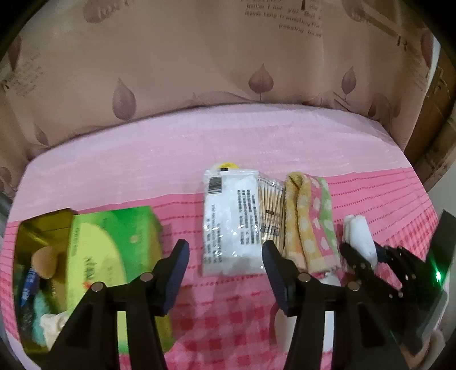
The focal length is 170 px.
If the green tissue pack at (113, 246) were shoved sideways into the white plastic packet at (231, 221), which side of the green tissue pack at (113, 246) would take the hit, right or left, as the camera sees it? Right.
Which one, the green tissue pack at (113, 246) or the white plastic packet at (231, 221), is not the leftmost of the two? The white plastic packet.
